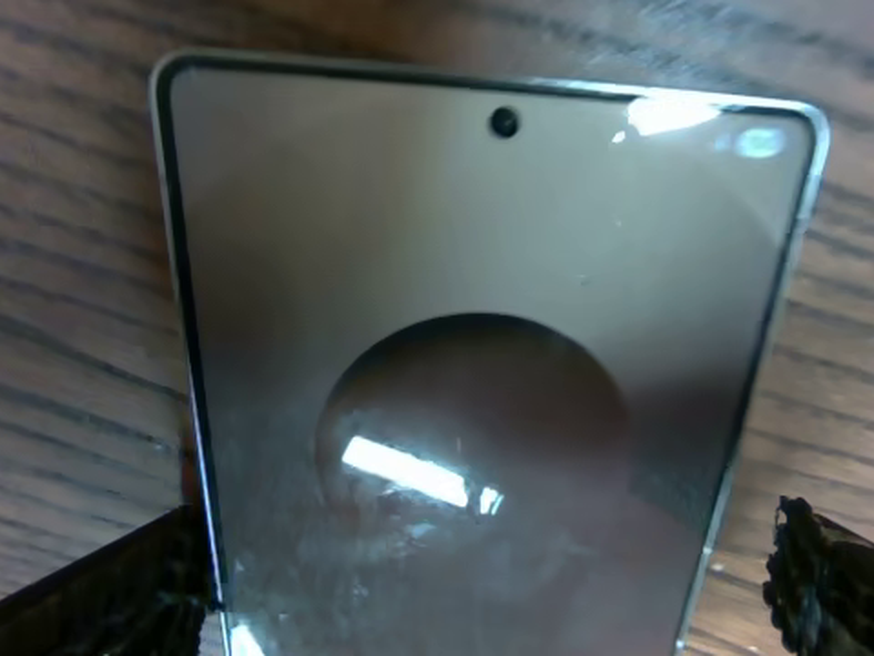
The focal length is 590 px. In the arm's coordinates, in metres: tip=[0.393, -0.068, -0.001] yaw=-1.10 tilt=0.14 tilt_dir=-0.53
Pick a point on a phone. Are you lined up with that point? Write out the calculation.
Phone: at (485, 256)
Going straight down, the gripper lands at: (489, 509)
Gap right in the picture ≈ 0.000 m
Gap up in the picture ≈ 0.044 m
Picture right, in the arm's axes = (cos(yaw), sin(yaw)) = (cos(-1.10), sin(-1.10)) = (0.454, -0.891)
Picture up, in the arm's axes = (-sin(yaw), cos(yaw)) = (0.891, 0.454)
Move = gap right * picture right + gap up * picture up = 0.000 * (0.454, -0.891) + 0.044 * (0.891, 0.454) = (0.039, 0.020) m
Target = tip + move = (0.393, -0.068) + (0.039, 0.020) = (0.432, -0.048) m
Length of the move = sqrt(0.039^2 + 0.020^2) = 0.044 m
Lined up (within 0.02 m)? 0.044 >= 0.02, so no
